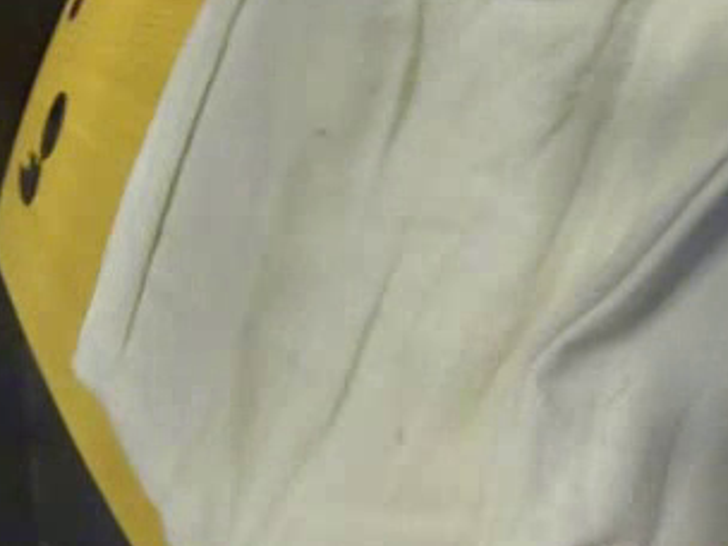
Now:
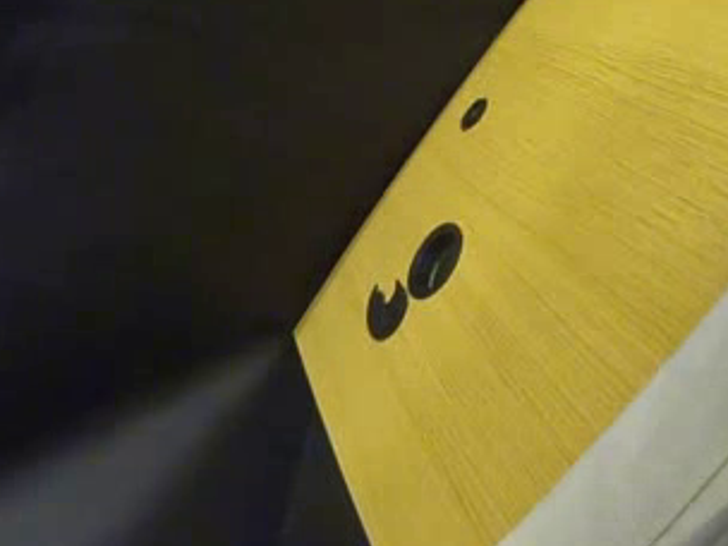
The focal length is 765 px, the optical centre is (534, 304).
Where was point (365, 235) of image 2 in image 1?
[19, 135]
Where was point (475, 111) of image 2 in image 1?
[77, 4]
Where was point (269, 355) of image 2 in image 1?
out of view
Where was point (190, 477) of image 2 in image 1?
out of view
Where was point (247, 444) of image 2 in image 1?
out of view
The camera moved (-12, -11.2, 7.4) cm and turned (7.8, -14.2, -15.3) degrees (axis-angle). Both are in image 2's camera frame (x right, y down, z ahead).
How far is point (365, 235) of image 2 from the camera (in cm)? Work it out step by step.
Same point in image 1: (19, 135)
Lens distortion: too large to triangulate
Estimated depth ≈ 57.6 cm
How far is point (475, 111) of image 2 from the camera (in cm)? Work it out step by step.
Same point in image 1: (77, 4)
Lens distortion: too large to triangulate
Estimated depth ≈ 53.5 cm
